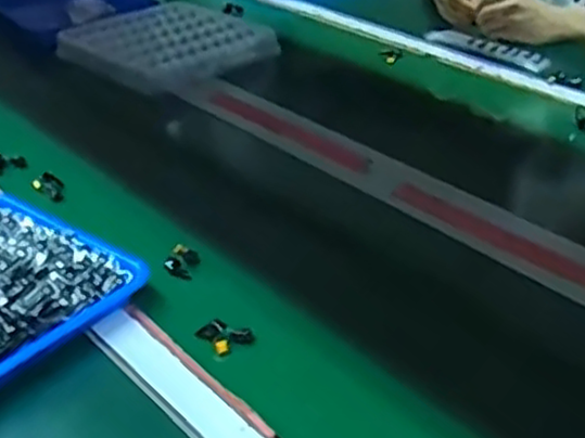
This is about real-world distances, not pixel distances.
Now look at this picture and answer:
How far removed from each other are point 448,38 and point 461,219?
50.7cm

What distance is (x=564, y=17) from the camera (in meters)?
1.102

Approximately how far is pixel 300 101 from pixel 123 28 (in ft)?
3.126

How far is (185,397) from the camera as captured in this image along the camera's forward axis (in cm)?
57.5

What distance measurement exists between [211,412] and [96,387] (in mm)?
92

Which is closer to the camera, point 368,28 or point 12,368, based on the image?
point 12,368

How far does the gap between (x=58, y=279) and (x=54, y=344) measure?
5.4cm

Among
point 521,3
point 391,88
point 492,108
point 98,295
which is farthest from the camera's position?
point 391,88

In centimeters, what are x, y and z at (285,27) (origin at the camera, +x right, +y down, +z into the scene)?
(-1.1, -35.1, 140.7)

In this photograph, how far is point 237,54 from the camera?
1105 mm

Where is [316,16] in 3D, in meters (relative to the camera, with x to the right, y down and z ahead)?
(0.043, -0.359, 1.360)

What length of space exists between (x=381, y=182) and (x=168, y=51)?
17.09 inches

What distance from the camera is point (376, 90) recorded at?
6.636 feet

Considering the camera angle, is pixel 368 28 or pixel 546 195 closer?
pixel 368 28

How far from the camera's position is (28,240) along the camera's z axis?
0.626m

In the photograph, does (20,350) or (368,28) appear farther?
(368,28)

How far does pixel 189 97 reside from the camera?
1.085 m

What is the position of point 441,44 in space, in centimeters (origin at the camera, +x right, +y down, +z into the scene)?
(23.5, -27.5, 120.0)

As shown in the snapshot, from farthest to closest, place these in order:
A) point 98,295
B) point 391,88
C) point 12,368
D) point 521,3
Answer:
point 391,88
point 521,3
point 98,295
point 12,368

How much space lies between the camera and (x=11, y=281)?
0.598 metres

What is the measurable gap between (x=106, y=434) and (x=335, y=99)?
161.6cm

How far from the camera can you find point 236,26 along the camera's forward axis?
119.6 cm

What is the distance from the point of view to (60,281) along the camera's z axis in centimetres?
62.9
